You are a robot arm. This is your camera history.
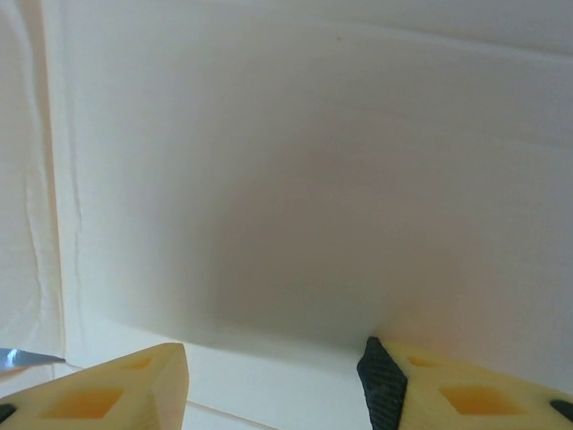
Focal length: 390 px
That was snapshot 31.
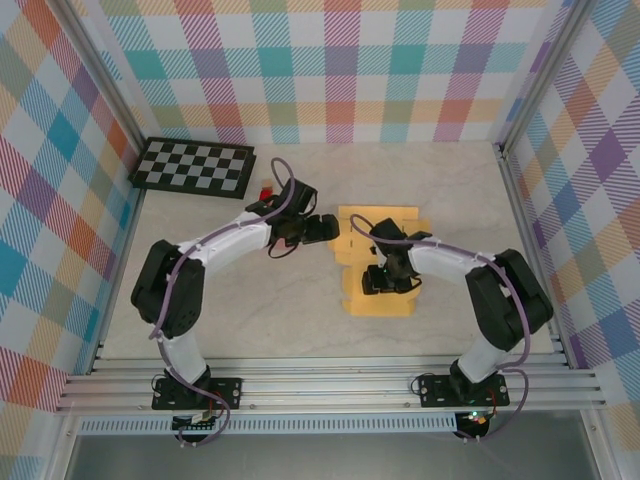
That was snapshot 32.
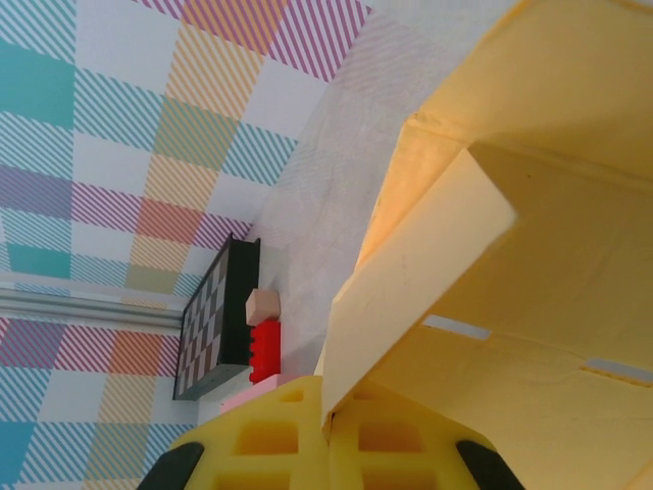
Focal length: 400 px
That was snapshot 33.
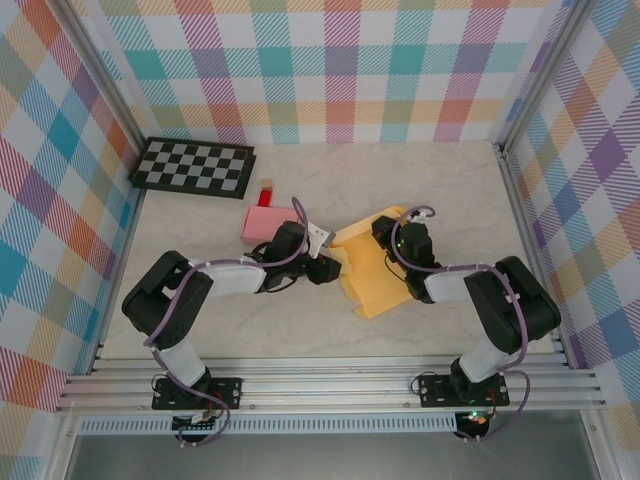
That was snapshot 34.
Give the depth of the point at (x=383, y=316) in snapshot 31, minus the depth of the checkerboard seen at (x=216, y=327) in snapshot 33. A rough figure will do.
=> -443 mm
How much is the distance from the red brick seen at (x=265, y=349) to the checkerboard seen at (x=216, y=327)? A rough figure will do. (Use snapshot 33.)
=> 141 mm
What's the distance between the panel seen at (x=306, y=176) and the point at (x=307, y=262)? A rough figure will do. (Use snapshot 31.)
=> 21 mm
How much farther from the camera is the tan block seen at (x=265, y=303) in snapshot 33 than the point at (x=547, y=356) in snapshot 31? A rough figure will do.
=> 357 mm
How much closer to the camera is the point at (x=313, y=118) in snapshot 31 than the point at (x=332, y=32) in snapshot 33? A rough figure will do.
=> 325 mm
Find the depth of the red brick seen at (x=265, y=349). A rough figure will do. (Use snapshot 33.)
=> 419 mm
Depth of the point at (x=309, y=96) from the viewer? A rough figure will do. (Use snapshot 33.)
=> 461 mm
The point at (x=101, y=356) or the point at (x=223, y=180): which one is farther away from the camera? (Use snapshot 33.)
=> The point at (x=101, y=356)
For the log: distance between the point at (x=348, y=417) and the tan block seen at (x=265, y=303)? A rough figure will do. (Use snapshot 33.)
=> 381 mm
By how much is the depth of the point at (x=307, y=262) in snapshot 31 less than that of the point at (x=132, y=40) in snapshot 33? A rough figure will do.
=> 302 mm
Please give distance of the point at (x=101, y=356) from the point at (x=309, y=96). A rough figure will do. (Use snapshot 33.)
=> 620 mm
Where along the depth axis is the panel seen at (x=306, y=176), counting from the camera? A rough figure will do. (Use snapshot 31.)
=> 83 mm
